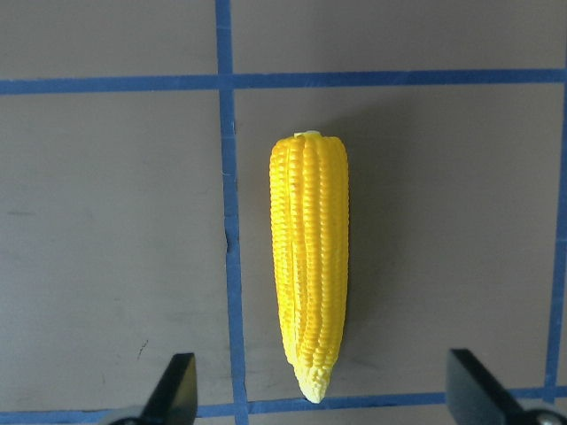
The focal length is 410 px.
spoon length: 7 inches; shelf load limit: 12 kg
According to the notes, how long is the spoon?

The spoon is 7 inches long.

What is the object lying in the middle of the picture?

An ear of corn

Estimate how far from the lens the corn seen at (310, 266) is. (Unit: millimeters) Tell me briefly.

254 mm.

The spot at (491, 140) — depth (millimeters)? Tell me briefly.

It's roughly 288 mm from the lens.

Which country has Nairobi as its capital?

Kenya

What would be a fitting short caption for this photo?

Toy corn on a lined grey surface

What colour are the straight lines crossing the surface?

Blue

